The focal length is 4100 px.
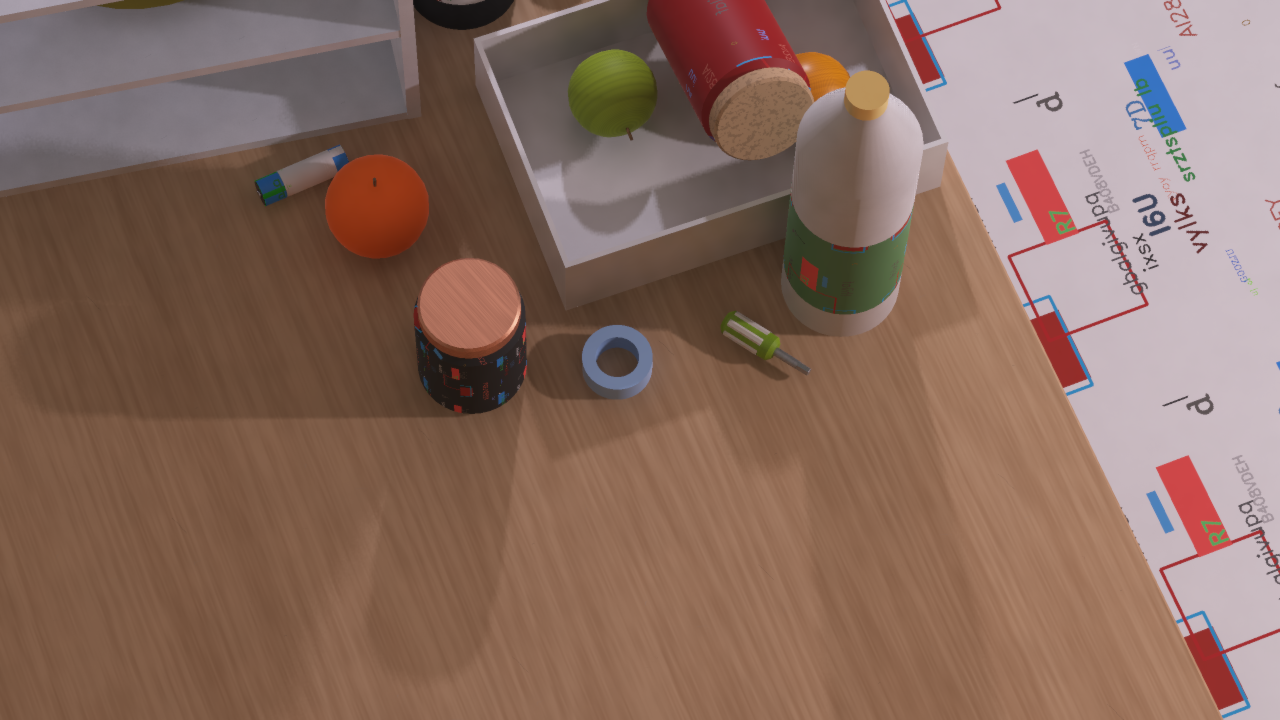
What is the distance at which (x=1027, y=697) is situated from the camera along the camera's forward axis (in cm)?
292.8

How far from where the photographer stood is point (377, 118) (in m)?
3.094

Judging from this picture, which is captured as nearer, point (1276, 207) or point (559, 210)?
point (559, 210)

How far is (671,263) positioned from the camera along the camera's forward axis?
3036 millimetres

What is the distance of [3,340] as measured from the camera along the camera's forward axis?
3.027m

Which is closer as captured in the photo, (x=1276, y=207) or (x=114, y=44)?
(x=114, y=44)

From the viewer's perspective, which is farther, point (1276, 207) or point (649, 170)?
point (1276, 207)

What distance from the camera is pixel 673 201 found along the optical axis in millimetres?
3078

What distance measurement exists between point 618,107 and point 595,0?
8.5 cm

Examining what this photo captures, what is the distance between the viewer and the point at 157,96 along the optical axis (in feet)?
10.164

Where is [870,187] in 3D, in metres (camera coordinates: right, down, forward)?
(0.158, -0.119, 2.820)

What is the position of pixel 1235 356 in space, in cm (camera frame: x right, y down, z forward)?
(53.8, -0.3, 371.0)

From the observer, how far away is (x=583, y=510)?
117.33 inches

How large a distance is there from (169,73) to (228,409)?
0.250 meters

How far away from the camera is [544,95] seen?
10.210 feet

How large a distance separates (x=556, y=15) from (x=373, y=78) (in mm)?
154

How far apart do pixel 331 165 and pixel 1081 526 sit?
24.34 inches
